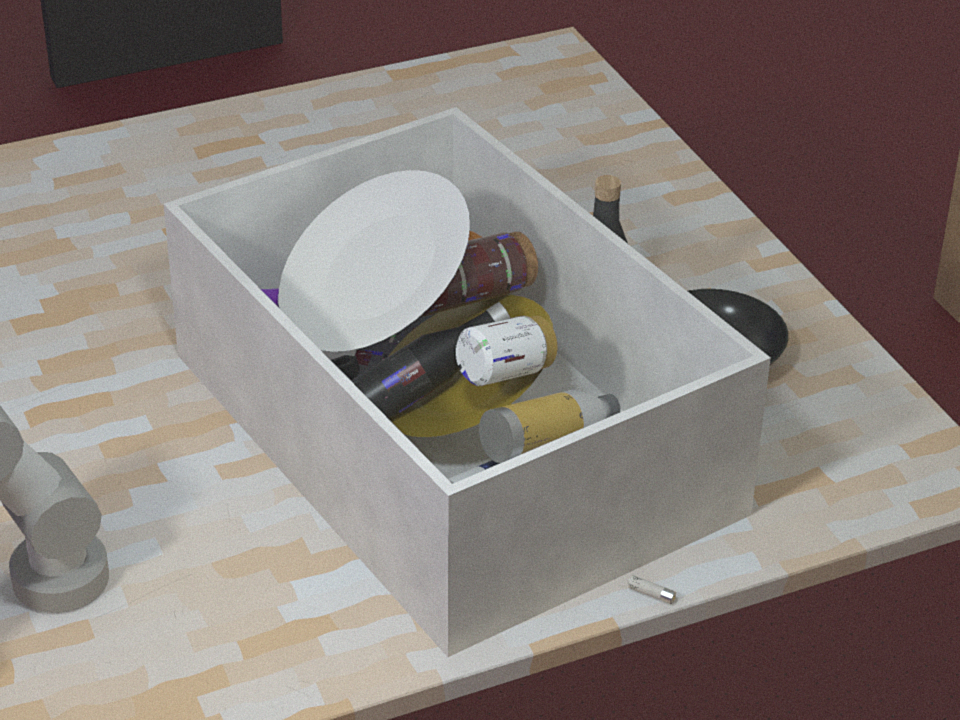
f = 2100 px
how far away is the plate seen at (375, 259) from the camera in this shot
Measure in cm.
240 centimeters.
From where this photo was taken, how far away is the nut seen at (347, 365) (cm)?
246 centimeters.
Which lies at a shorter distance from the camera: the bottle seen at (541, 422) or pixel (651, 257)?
The bottle seen at (541, 422).
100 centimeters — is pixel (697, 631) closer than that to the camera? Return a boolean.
False
